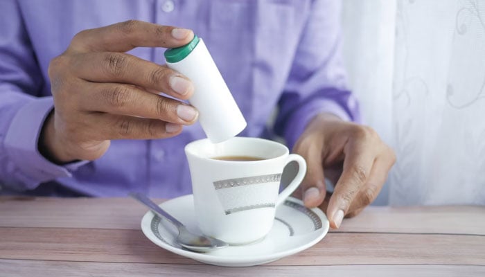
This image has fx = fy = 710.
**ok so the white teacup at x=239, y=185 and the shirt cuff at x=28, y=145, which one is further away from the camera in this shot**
the shirt cuff

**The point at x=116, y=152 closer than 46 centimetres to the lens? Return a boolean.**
false

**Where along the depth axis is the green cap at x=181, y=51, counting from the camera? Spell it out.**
fifty centimetres

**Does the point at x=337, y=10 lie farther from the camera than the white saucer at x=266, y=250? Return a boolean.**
true

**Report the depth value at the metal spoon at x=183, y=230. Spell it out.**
fifty-five centimetres

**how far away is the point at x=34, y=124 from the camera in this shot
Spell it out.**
sixty-six centimetres

